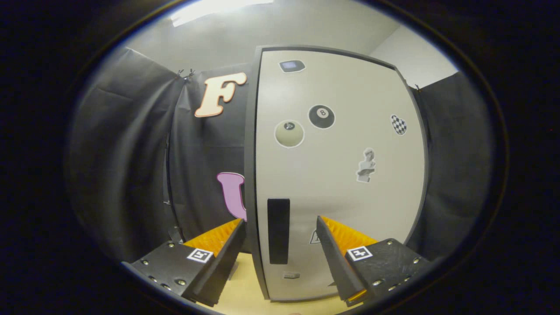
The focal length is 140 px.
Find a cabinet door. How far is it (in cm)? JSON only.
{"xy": [350, 210], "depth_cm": 20.3}
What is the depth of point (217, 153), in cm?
63.4
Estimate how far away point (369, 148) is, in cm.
20.9
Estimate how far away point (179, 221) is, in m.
0.614
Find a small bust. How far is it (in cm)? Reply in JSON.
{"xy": [366, 165], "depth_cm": 20.8}
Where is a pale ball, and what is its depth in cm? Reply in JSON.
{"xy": [289, 134], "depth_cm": 20.9}
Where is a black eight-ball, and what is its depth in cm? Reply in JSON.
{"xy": [322, 117], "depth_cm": 21.2}
